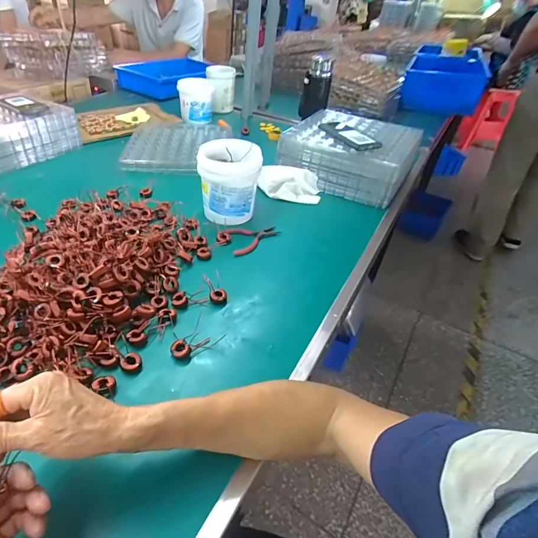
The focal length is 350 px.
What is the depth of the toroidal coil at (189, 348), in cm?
49.7
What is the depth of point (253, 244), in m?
0.684
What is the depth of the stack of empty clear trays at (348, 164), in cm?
90.9
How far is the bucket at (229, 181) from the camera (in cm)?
71.7
